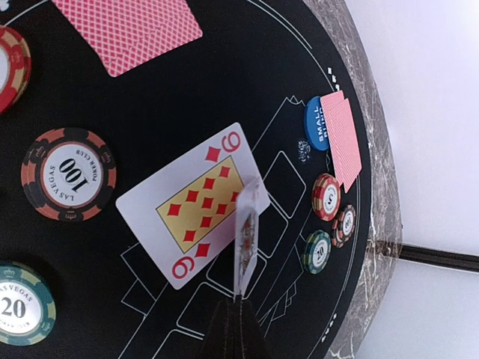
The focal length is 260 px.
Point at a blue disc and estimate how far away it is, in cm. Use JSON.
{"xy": [315, 123], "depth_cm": 20.7}
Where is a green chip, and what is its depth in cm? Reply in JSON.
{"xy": [315, 257], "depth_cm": 21.5}
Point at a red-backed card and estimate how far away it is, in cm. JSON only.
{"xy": [129, 33], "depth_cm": 10.8}
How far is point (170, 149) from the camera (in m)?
0.129
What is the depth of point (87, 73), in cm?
9.8
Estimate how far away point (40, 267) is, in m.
0.087
